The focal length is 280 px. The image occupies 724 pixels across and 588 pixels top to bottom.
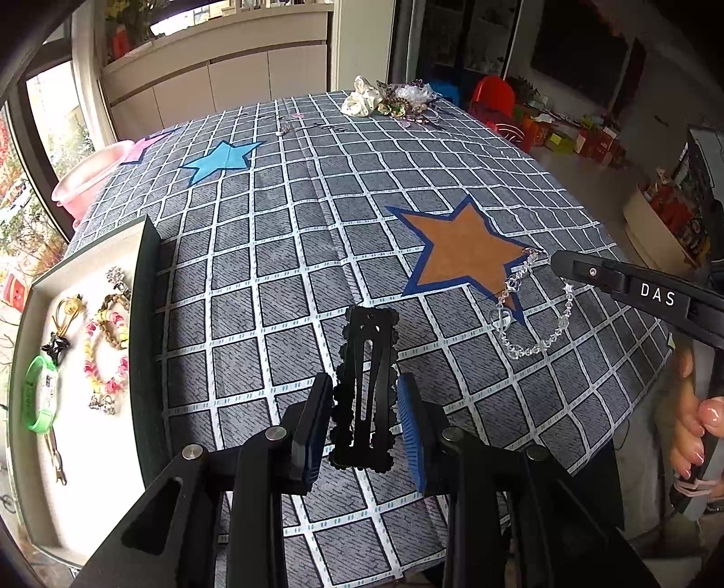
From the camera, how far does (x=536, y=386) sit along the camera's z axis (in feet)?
0.555

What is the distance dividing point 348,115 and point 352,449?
0.498 meters

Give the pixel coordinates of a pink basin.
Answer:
(86, 177)

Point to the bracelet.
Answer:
(534, 316)

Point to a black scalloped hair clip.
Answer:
(365, 385)

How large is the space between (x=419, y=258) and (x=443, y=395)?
0.370 feet

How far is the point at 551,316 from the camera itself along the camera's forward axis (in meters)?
0.202

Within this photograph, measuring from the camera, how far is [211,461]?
0.214ft

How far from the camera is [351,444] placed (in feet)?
0.358

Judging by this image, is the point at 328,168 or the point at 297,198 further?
the point at 328,168

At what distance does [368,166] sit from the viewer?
0.980ft

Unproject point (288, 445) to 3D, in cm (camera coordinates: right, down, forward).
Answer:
(-2.3, 4.1, 7.4)

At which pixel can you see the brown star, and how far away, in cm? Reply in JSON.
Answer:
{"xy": [466, 249], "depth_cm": 23.3}

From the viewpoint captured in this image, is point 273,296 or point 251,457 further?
point 273,296

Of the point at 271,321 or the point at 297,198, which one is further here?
the point at 297,198

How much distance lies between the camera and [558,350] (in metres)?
0.184

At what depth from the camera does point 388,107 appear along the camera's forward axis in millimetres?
399

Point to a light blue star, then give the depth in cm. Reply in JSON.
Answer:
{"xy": [222, 158], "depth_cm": 30.9}

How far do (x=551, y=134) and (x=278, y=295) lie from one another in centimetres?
285.7

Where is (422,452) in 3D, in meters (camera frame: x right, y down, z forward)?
(0.017, 0.041, 0.072)

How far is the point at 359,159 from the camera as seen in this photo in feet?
0.995

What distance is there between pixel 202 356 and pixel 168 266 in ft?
0.345

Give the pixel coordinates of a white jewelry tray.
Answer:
[91, 474]
